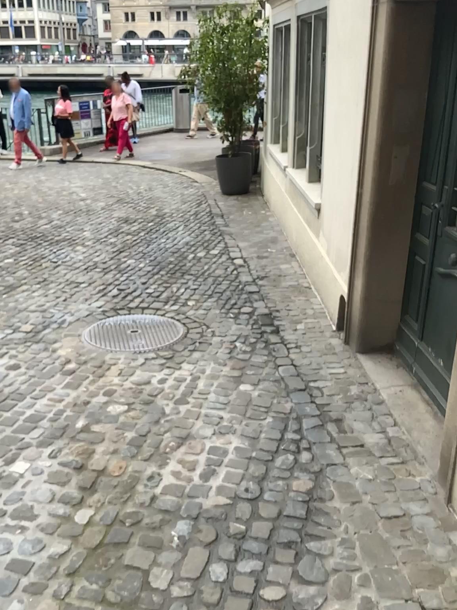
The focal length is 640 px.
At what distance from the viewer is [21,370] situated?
12.2 feet

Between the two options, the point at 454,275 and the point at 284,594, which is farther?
the point at 454,275

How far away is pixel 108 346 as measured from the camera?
4.11 m

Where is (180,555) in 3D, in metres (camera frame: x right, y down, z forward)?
(-0.18, 0.91, 2.31)

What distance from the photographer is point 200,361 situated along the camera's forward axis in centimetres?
391

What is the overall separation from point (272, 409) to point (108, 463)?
0.95 m

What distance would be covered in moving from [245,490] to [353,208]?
1857 millimetres

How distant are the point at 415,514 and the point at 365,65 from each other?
2366 millimetres

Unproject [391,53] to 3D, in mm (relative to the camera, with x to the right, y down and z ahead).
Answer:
(861, -1321, 3442)

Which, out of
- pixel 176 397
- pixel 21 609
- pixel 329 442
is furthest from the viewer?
pixel 176 397

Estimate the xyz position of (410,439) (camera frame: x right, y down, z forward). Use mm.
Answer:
(878, 650, 3109)

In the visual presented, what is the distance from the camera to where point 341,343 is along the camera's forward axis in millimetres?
4120

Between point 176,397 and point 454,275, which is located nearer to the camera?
point 454,275

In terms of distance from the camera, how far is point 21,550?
230 cm

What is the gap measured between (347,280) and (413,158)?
0.80m

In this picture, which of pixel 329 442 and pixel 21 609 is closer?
pixel 21 609

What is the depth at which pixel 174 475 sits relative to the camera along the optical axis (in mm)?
2787

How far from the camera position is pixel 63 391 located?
11.4 ft

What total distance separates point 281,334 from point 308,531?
1.98 m

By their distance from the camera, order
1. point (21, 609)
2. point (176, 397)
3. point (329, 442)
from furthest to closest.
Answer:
1. point (176, 397)
2. point (329, 442)
3. point (21, 609)

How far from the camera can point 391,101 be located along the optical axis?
11.6ft

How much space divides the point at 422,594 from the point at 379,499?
0.55m

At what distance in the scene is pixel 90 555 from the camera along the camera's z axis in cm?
229
